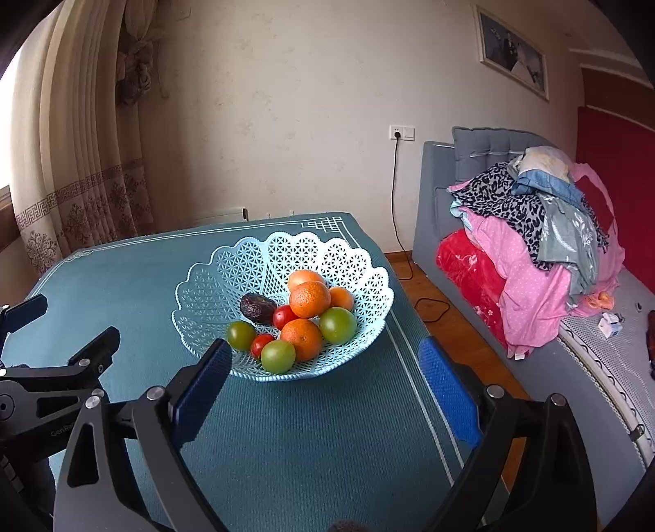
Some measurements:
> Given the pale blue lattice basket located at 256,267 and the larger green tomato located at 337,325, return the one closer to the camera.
Looks like the larger green tomato.
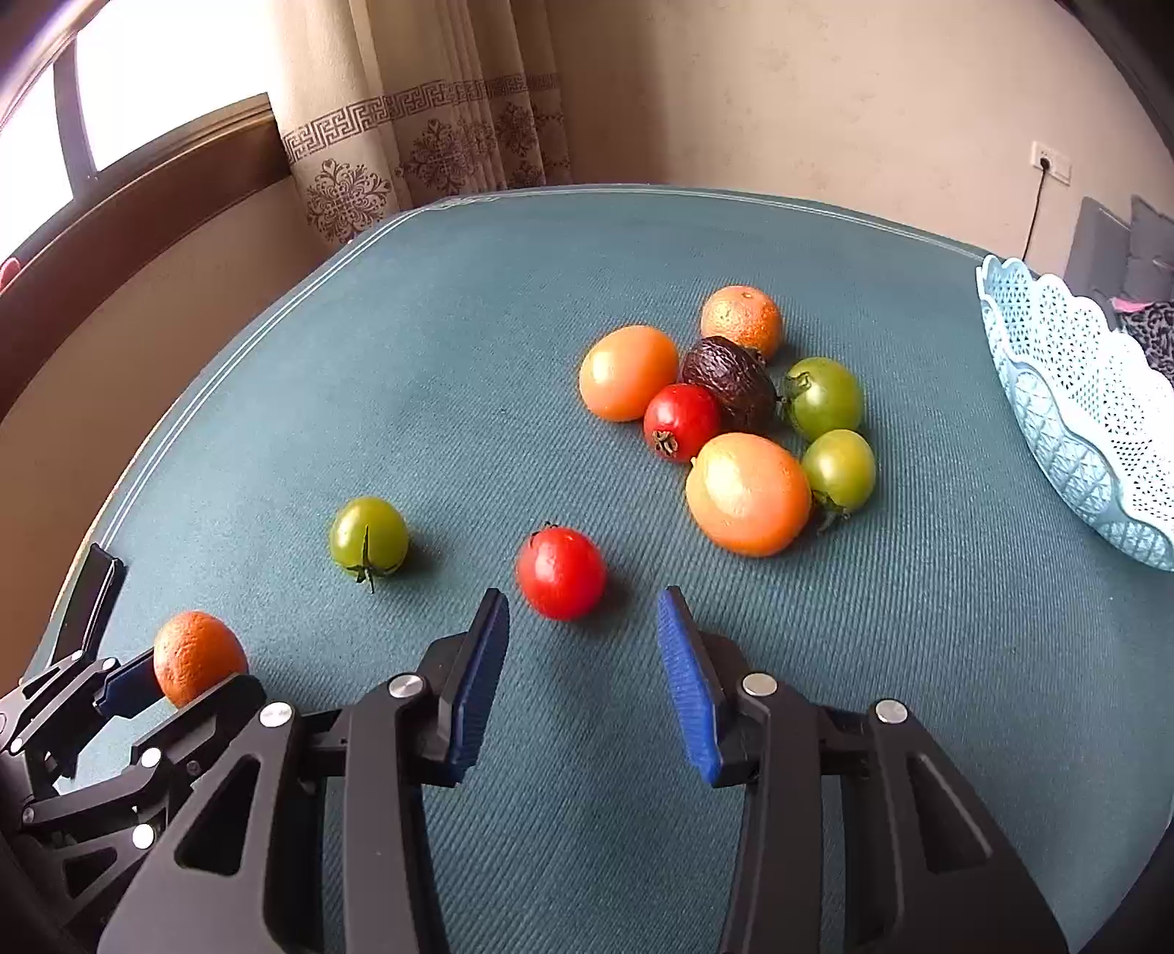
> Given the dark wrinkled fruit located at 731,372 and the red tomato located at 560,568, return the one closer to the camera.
Looks like the red tomato.
